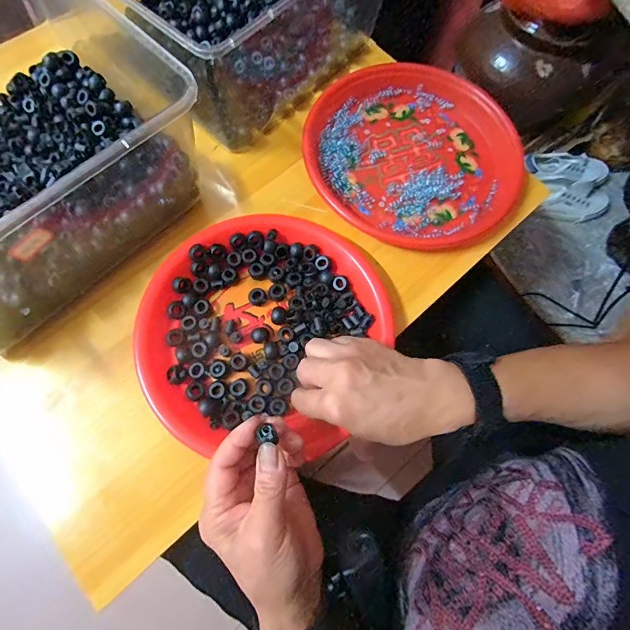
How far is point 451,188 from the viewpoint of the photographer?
41.4cm

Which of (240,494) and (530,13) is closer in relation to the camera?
(240,494)

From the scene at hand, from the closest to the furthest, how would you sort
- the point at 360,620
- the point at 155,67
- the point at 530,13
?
the point at 360,620 → the point at 155,67 → the point at 530,13

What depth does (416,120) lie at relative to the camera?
446 millimetres

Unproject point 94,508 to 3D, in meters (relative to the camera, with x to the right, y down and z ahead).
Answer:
(-0.186, 0.162, 0.313)

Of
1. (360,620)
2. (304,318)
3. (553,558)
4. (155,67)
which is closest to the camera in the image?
(553,558)

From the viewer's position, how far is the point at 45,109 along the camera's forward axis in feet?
1.25

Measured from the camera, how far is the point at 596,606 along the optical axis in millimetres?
177

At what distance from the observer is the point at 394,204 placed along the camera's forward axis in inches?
15.92

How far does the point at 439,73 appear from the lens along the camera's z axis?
17.28 inches

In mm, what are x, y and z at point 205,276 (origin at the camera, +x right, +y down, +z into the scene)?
(-107, -38, 359)

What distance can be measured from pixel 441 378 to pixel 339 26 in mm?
451

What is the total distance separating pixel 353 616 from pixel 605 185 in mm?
1145

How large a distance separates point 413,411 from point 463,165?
0.31 metres

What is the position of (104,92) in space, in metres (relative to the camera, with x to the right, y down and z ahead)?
(-0.218, -0.231, 0.370)

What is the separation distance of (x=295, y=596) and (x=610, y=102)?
1136 mm

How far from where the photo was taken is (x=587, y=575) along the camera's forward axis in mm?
186

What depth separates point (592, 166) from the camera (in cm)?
92.3

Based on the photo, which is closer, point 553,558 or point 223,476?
point 553,558

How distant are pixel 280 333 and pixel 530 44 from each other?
2.686 ft

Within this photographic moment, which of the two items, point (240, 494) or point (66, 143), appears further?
point (66, 143)

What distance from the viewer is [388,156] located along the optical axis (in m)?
0.42

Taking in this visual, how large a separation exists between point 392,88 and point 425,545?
0.48 meters
